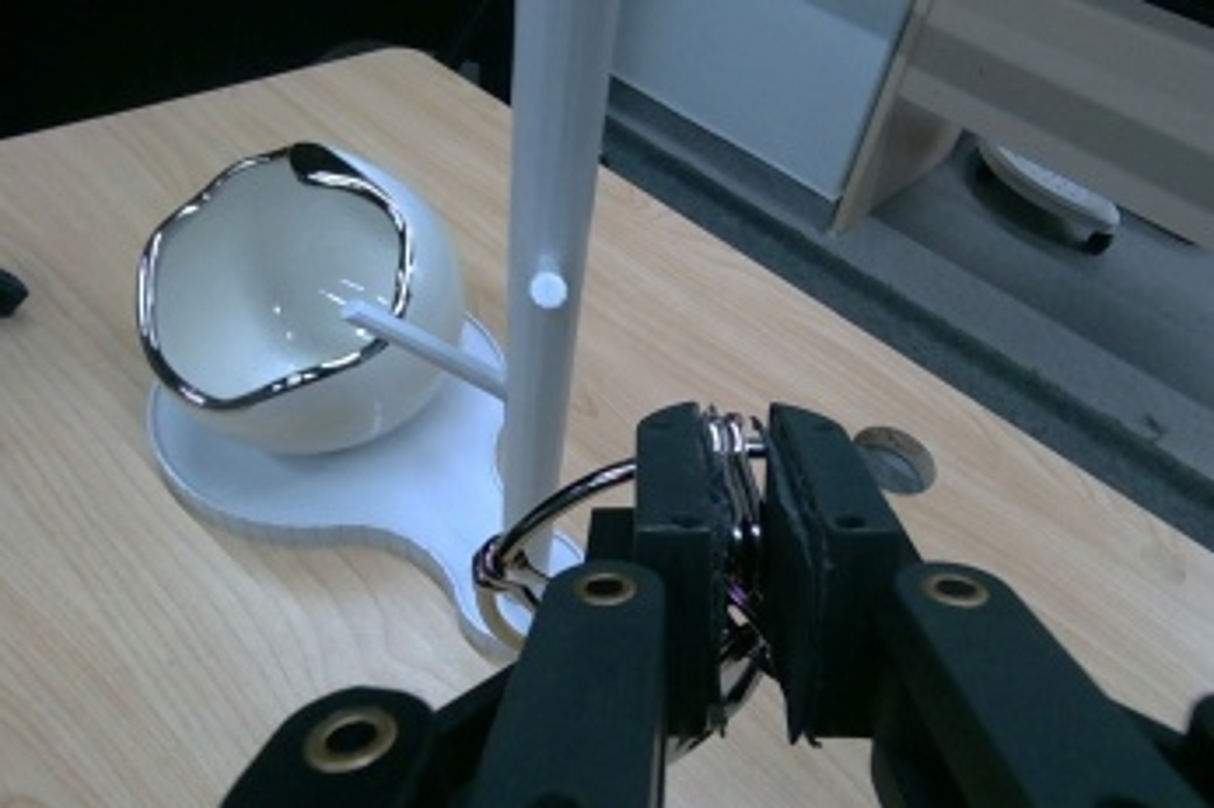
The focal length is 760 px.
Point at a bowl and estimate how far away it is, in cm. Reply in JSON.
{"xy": [306, 236], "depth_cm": 36.1}
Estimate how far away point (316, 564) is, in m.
0.330
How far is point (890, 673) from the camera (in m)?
0.074
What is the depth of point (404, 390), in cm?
32.5
